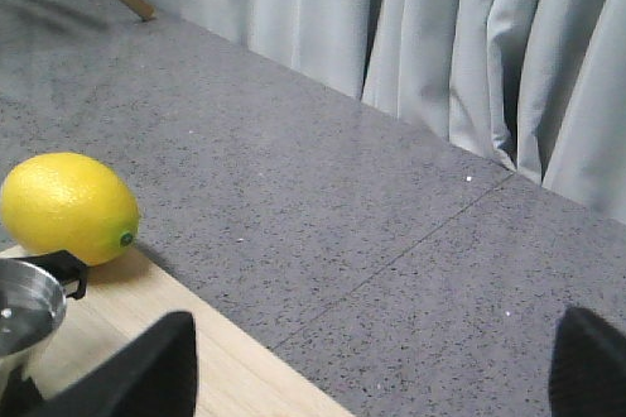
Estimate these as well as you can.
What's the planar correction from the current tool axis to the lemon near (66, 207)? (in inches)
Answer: Move 6.8 inches to the left and 2.5 inches down.
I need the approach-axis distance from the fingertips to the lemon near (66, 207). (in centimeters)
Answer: The lemon near (66, 207): 22.2 centimeters.
